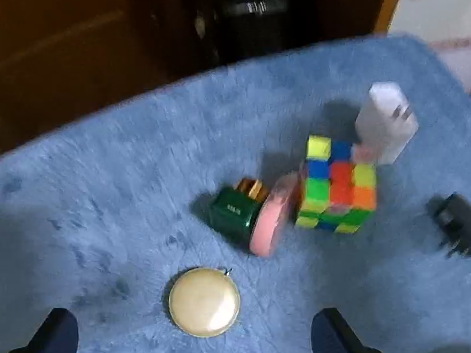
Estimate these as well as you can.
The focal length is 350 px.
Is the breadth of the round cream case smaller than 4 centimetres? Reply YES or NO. NO
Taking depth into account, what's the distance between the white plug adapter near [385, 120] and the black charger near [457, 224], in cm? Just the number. 11.2
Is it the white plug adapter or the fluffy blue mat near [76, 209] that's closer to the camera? white plug adapter
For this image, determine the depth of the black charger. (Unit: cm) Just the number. 24.4
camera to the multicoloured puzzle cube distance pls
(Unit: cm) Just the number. 23.1
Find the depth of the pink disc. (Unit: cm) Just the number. 23.8
